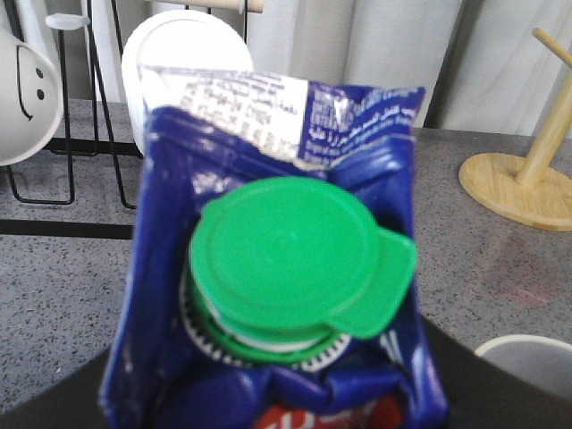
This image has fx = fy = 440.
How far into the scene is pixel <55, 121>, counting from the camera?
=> It's 0.300 m away.
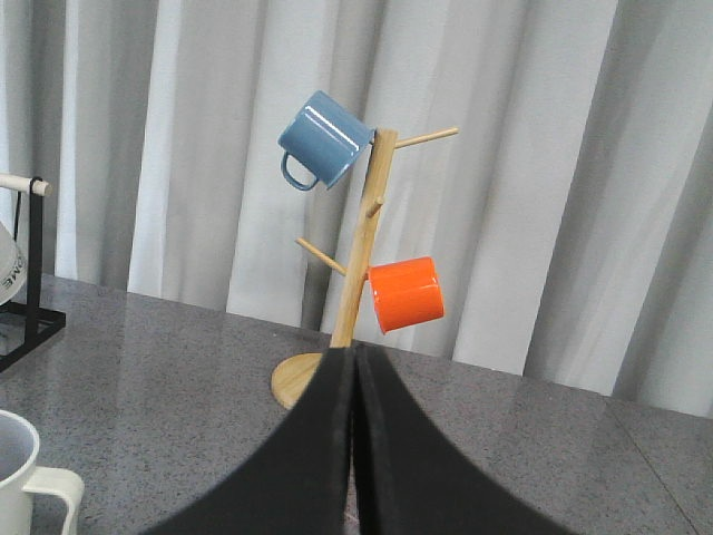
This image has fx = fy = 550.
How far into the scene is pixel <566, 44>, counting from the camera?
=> It's 0.617 m away.
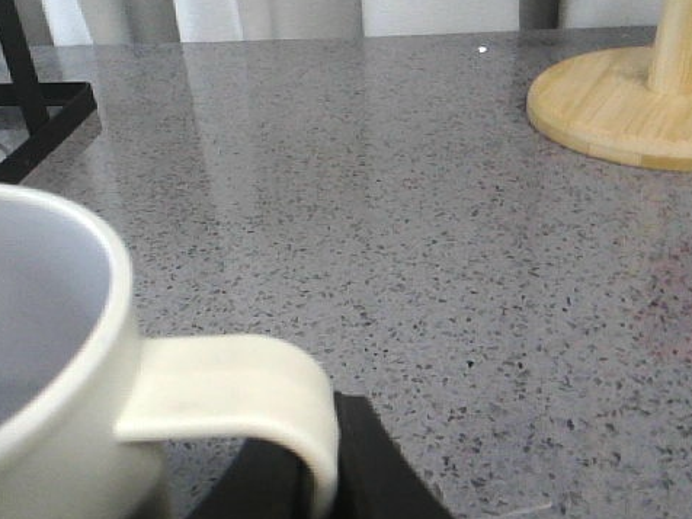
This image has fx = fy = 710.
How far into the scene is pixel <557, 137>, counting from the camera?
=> It's 0.343 m away.
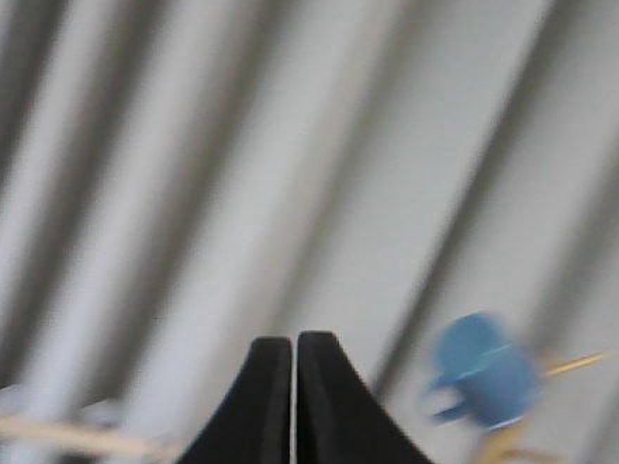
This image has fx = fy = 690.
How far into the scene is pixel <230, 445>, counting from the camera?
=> It's 0.081 m away.
